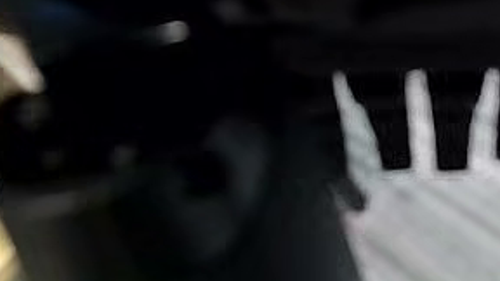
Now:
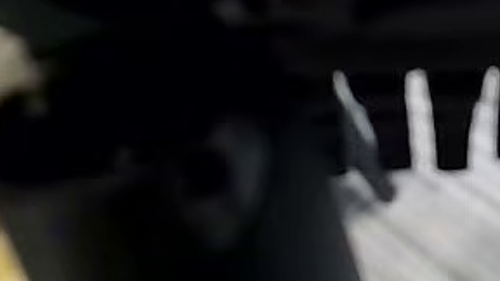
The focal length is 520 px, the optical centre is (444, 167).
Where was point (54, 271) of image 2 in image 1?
on the gripper
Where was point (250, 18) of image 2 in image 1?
on the gripper
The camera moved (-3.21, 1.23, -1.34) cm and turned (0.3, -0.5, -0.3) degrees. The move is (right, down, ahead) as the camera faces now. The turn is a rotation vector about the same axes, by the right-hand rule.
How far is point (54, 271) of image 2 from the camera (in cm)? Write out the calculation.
Same point in image 1: it moves with the camera, so can't triangulate
Depth ≈ 6.3 cm
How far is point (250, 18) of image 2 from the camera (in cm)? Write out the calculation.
Same point in image 1: it moves with the camera, so can't triangulate
Depth ≈ 6.0 cm
